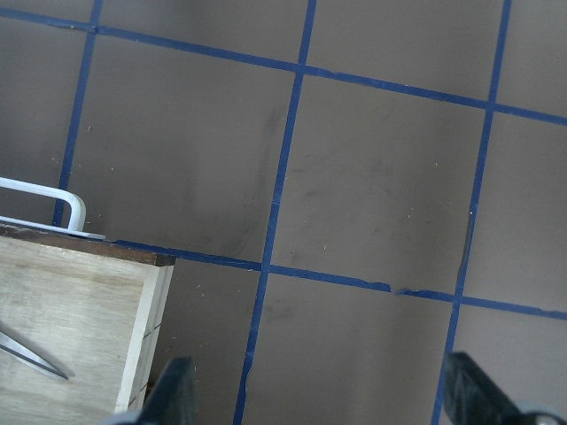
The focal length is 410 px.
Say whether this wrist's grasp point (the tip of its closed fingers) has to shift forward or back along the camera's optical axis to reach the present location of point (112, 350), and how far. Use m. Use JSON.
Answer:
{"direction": "forward", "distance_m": 0.200}

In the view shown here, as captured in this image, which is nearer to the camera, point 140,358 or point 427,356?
point 140,358

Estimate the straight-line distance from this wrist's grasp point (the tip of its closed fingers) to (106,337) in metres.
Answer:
0.27

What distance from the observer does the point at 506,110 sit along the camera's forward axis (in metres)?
0.50

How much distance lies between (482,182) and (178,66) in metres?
0.39

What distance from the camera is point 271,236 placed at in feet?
1.59

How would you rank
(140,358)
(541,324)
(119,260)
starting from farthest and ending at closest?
(541,324) > (119,260) > (140,358)

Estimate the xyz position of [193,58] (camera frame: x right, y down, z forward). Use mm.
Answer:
(-105, -180, 475)

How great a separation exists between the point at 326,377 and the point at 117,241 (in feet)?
0.97

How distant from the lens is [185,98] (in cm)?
47.6

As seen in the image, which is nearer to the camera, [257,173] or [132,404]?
[132,404]

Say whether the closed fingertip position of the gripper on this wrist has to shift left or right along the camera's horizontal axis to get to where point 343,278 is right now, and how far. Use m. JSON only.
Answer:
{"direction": "right", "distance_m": 0.058}

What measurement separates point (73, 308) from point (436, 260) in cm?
39.6

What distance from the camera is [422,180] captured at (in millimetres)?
496

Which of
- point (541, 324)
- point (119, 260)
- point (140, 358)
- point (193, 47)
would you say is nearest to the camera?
point (140, 358)

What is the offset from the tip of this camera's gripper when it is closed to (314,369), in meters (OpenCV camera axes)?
(0.024, 0.129, 0.332)

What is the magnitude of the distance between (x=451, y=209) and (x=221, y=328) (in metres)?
0.31

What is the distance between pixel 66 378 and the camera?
0.35 m

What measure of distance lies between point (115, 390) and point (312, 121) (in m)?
0.34

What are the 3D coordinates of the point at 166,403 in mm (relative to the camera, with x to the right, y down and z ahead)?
(-33, 53, 114)

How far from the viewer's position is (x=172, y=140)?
47.6 centimetres

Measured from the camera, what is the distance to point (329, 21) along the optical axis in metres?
0.48

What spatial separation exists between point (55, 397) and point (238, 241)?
232 millimetres

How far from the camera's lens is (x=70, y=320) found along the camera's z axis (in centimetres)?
35.9

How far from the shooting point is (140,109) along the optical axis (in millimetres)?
473

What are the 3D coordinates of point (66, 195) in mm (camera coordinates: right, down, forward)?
(-178, -16, 337)
